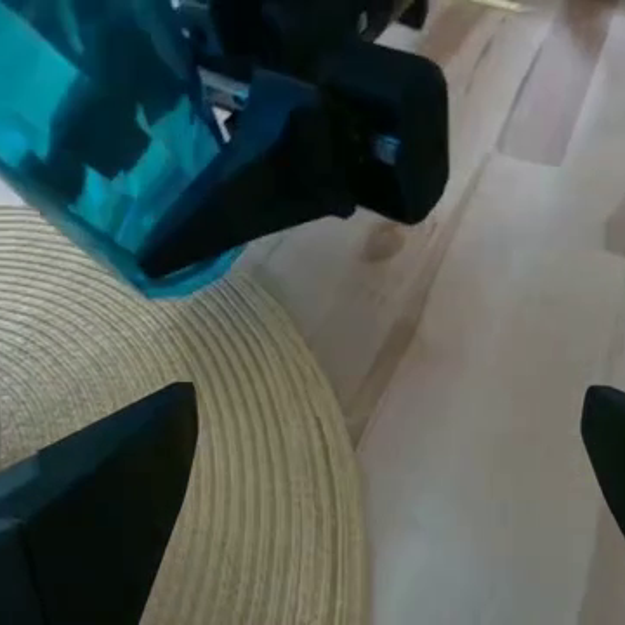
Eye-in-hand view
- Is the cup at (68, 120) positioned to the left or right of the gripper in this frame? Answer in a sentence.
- Measured against the claw, the cup at (68, 120) lies left.
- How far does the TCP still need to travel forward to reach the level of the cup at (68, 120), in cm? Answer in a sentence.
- Measured along the approach axis, the fingertips are short of the cup at (68, 120) by 7.6 cm.
